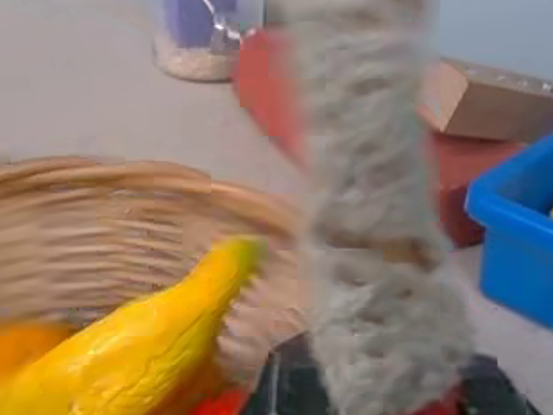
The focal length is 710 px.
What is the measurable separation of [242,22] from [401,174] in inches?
21.58

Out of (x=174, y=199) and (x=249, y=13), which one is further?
(x=249, y=13)

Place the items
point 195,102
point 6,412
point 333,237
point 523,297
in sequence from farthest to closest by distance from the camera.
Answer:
point 195,102 > point 523,297 > point 6,412 > point 333,237

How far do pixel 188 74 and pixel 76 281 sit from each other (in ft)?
1.170

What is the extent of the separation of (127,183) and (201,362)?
0.064 meters

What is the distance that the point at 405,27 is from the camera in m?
0.065

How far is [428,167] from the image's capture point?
2.54 inches

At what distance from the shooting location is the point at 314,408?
68 millimetres

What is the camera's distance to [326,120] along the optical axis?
0.209 feet

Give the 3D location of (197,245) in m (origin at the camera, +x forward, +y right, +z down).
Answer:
(0.230, -0.025, 0.013)

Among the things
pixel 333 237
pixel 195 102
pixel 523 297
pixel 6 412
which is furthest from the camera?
pixel 195 102

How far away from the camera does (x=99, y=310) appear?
251 mm

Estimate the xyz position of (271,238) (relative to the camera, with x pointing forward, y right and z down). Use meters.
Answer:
(0.213, -0.001, 0.010)

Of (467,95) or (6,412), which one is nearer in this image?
(6,412)

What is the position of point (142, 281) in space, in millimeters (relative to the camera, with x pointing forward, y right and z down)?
(244, -46, 26)

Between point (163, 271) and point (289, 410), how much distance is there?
0.578 feet

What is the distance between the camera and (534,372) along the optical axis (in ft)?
0.981

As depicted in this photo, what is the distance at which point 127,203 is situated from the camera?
231 mm

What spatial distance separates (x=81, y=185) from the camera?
229 millimetres

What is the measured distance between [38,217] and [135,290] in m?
0.040

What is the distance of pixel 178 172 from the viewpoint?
22.2 centimetres

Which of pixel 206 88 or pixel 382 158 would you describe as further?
pixel 206 88

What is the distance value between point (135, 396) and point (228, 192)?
0.211 feet
